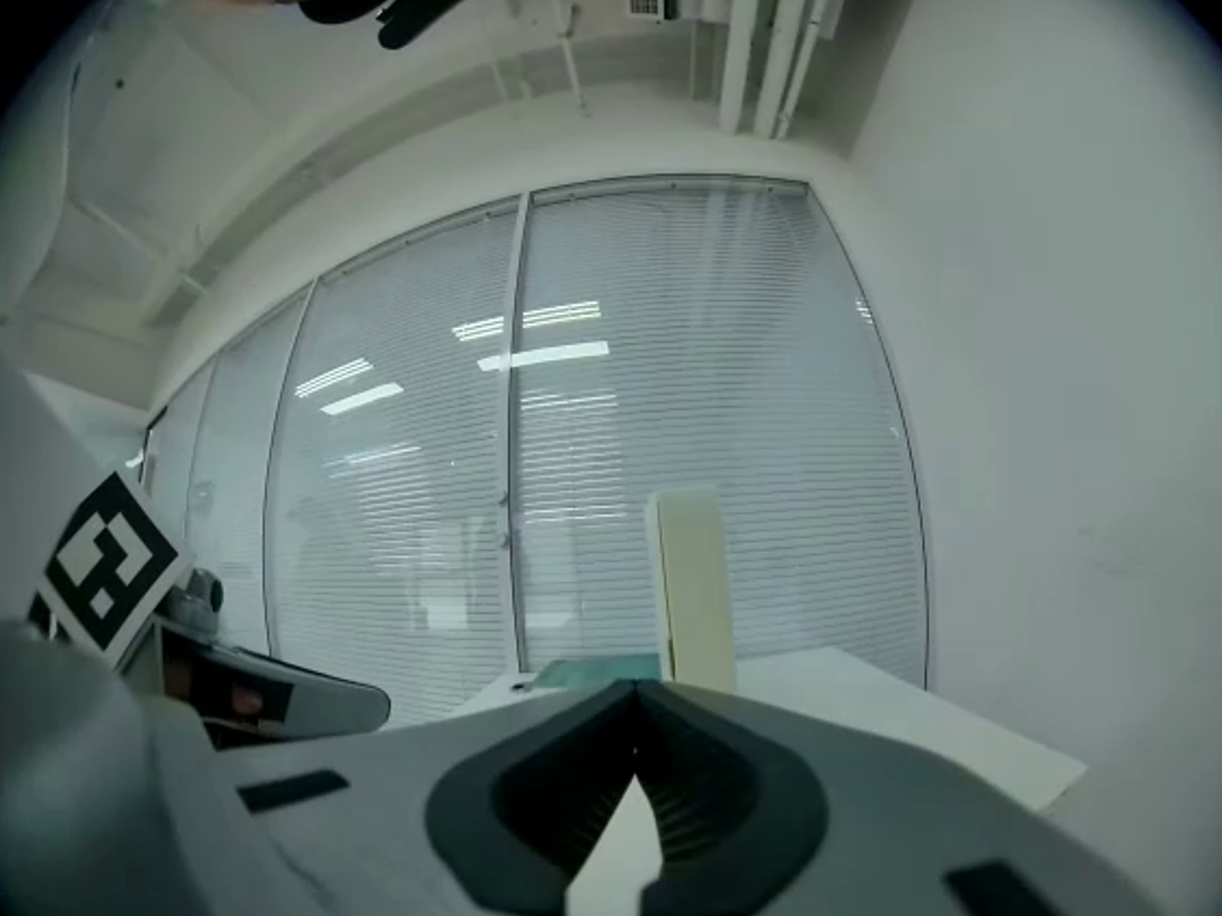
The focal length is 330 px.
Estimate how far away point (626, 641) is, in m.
0.751
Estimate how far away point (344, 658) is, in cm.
79.2
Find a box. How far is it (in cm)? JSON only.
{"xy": [693, 591], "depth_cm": 27.2}
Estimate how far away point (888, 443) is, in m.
0.749
